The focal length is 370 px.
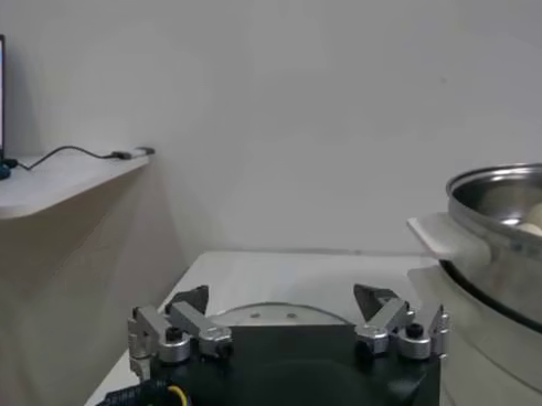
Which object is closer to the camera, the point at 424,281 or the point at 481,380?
the point at 481,380

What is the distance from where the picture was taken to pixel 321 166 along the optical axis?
0.71 meters

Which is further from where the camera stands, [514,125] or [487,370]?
[514,125]

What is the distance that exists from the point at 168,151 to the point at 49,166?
224 mm

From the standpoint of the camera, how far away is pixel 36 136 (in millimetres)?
807

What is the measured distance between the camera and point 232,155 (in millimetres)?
736

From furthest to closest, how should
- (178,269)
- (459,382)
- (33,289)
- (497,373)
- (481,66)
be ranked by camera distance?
(33,289)
(178,269)
(481,66)
(459,382)
(497,373)

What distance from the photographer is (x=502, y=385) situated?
12.03 inches

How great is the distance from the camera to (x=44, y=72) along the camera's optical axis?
0.76 m

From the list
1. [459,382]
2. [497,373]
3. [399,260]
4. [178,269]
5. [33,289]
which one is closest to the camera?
[497,373]

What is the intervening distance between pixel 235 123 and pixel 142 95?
0.665ft

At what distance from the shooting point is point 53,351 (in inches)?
38.24

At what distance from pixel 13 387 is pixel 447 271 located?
1263mm

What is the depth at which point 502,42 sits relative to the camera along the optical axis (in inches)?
23.68

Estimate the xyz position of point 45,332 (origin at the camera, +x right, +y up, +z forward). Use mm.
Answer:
(-612, -352, 958)

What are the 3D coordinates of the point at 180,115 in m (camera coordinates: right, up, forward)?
(-0.184, 0.177, 0.735)

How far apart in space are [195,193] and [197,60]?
0.871ft

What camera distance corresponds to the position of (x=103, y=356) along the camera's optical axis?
3.102 ft

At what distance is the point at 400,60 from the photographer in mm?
636

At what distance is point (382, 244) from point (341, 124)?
250 mm

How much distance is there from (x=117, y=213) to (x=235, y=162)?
30.9cm

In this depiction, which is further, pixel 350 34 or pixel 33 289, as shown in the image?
pixel 33 289

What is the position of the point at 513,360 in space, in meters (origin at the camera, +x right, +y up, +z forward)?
(0.194, -0.126, 0.292)
